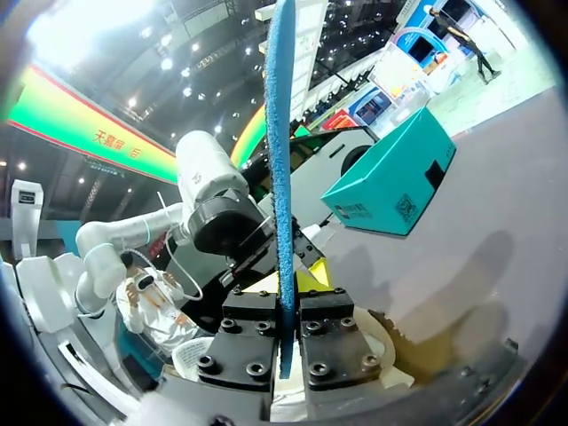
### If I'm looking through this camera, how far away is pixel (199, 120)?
~5.634 metres

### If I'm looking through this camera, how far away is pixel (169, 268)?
~2.419 metres

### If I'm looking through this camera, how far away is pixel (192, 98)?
~4.795 metres

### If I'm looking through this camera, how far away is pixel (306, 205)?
~2.618 metres

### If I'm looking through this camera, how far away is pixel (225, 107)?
~6.025 metres

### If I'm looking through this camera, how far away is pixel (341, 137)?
~2.716 metres

